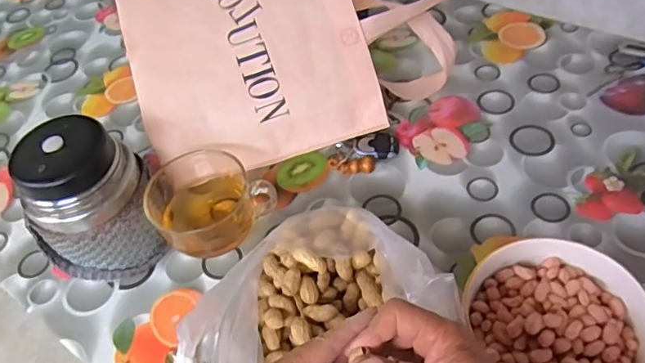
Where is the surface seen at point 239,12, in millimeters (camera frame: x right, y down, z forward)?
(-92, -184, 586)

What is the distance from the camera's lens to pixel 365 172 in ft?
1.942

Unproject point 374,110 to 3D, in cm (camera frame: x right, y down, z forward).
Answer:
(5.6, -7.7, 58.6)

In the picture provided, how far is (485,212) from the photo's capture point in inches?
21.62

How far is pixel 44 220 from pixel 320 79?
30.7 cm

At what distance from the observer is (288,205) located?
0.589 metres

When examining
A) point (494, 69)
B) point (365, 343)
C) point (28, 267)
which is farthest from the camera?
point (494, 69)

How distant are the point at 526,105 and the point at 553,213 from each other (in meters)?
0.155

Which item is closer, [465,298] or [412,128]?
[465,298]

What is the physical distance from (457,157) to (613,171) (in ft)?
0.516

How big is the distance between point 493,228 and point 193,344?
313 mm

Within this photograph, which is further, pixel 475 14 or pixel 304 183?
pixel 475 14

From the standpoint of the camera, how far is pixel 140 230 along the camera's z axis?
525 mm

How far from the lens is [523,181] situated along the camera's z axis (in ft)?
1.856

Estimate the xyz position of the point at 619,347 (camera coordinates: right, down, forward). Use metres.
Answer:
(0.224, 0.125, 0.400)

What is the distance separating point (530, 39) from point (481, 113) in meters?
0.147

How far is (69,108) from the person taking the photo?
0.737 metres

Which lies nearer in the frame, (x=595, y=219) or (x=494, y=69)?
(x=595, y=219)

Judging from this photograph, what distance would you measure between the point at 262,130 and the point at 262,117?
0.046 ft

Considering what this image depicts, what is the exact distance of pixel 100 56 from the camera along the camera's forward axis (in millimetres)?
807

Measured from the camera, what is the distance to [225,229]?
0.539 metres

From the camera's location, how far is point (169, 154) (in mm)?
561

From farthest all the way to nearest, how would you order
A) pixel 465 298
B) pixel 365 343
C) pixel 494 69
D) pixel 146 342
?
pixel 494 69, pixel 146 342, pixel 465 298, pixel 365 343
